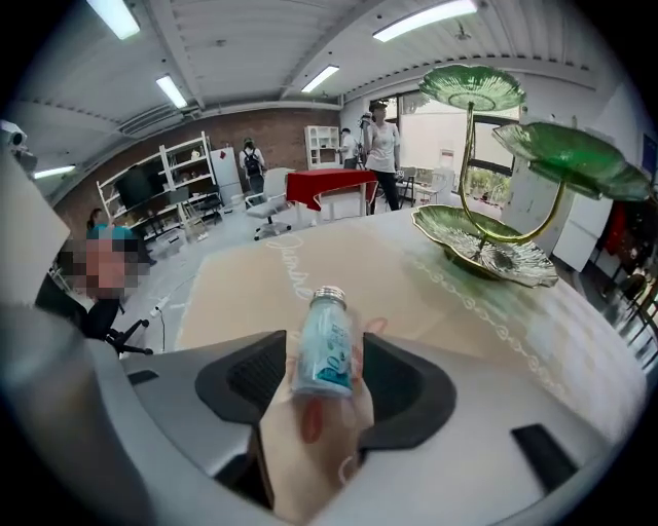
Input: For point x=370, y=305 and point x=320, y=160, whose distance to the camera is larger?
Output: Point x=320, y=160.
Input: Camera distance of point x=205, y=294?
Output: Roughly 6.9 in.
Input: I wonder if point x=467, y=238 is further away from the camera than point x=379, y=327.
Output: Yes.
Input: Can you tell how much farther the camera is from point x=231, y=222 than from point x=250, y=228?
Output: Roughly 14.9 in.
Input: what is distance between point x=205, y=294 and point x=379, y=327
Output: Roughly 8.5 in.
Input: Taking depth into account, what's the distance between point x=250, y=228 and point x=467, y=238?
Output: Roughly 107.1 in.
